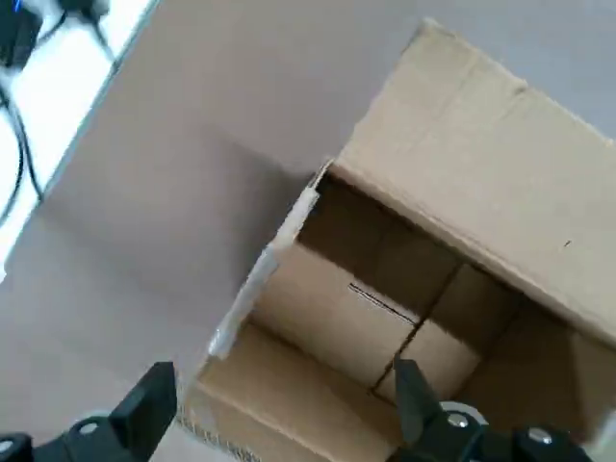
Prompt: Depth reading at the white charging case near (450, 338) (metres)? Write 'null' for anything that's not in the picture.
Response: null

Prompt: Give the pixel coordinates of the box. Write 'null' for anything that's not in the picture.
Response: (501, 134)

